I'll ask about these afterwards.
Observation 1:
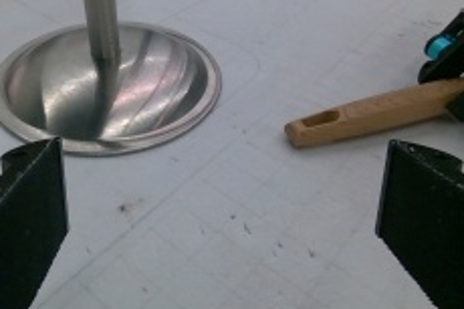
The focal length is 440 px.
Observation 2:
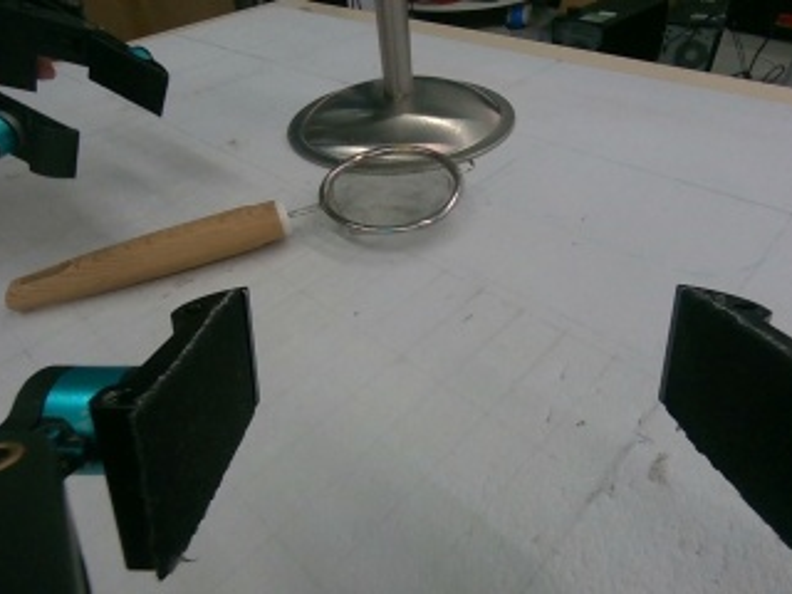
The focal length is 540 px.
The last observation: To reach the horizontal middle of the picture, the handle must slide right.
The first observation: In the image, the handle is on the right.
